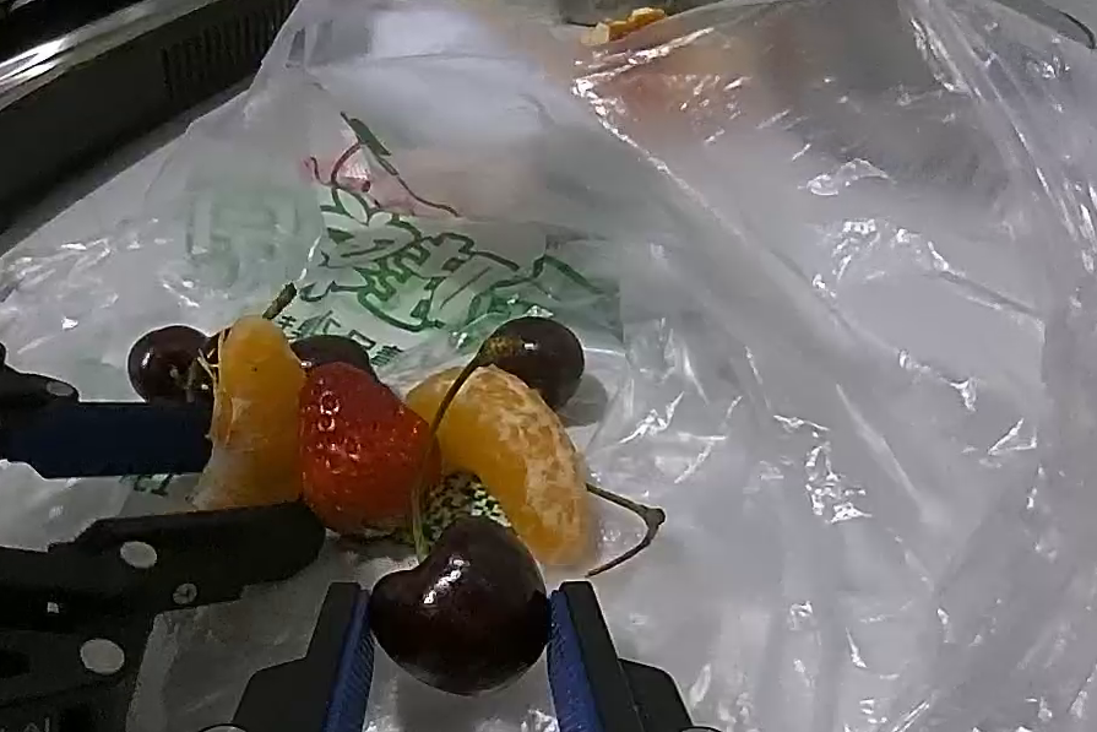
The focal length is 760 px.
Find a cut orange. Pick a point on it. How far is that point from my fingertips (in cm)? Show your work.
Where the fingertips would meet: at (464, 612), depth ≈ 12.9 cm
Cut orange: at (499, 429), depth ≈ 15.3 cm
Forward = object depth - fingertip depth = 15.3 - 12.9 = 2.4 cm
Right of the fingertips ≈ 0.7 cm
Down from the fingertips ≈ -3.1 cm
Total distance = √(forward² + right² + down²) = √(2.4² + 0.7² + (-3.1)²) = 4.0 cm
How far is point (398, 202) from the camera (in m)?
0.23
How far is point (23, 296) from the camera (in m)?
0.24
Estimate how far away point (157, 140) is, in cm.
45.2
